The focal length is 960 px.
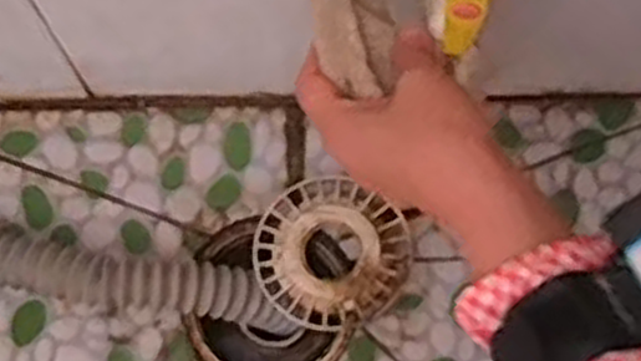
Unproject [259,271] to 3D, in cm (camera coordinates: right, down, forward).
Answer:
(-4.2, 6.4, 66.9)

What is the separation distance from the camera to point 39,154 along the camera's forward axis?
0.712 m

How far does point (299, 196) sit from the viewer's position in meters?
0.693

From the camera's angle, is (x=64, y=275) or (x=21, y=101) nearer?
(x=64, y=275)

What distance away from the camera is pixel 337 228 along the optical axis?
67.7 centimetres

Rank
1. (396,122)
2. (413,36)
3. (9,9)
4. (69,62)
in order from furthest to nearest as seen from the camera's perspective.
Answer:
(69,62) > (9,9) > (413,36) > (396,122)

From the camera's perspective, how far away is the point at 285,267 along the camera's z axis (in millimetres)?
666

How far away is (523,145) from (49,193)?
34.7 centimetres

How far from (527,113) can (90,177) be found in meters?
0.322

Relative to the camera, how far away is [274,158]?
2.365 feet

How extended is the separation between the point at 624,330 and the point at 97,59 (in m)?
0.418

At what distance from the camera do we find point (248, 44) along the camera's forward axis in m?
0.660

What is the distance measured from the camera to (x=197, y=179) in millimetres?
704

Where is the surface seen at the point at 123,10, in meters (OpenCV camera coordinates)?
(-0.122, -0.106, 0.598)

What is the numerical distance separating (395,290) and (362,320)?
31 millimetres

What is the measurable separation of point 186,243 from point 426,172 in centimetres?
30.8

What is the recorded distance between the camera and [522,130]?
702mm

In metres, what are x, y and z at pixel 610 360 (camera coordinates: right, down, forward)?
(0.108, 0.067, 0.364)

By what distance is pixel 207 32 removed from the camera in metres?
0.645

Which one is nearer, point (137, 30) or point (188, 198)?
point (137, 30)

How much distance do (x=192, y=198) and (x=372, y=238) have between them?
0.449ft

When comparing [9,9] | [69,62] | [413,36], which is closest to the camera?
[413,36]

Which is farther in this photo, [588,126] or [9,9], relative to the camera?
[588,126]
